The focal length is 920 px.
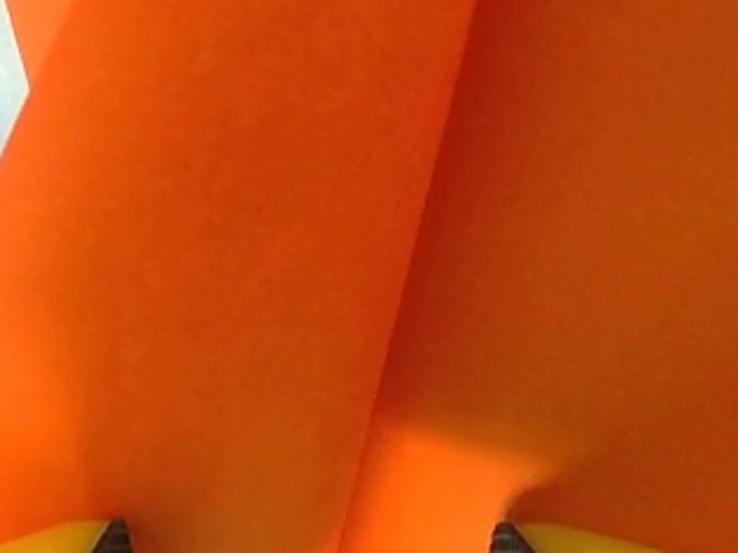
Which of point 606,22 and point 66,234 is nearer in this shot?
point 606,22

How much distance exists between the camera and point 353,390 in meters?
0.091

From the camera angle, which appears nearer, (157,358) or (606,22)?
(606,22)

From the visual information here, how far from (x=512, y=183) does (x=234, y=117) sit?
0.025 m

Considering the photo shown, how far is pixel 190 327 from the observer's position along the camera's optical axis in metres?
0.087

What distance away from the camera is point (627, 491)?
81mm

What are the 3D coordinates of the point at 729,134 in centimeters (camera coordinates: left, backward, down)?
(-2.5, -6.5, -1.0)

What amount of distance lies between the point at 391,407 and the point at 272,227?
0.075 ft

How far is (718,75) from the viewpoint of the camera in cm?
6.3

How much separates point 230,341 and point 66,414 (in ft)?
0.063

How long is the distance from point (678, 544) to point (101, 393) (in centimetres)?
5.4

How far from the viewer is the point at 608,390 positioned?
0.258 ft

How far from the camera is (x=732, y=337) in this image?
7.1 cm

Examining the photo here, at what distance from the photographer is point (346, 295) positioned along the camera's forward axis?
86mm

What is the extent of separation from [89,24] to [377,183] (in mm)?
30

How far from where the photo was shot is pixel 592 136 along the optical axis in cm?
7.0

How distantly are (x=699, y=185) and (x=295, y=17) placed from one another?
0.035m

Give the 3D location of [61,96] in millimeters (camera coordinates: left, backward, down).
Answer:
(29, -84, -17)

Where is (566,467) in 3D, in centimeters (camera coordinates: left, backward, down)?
(-1.7, -8.4, 1.7)

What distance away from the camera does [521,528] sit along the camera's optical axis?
88 millimetres
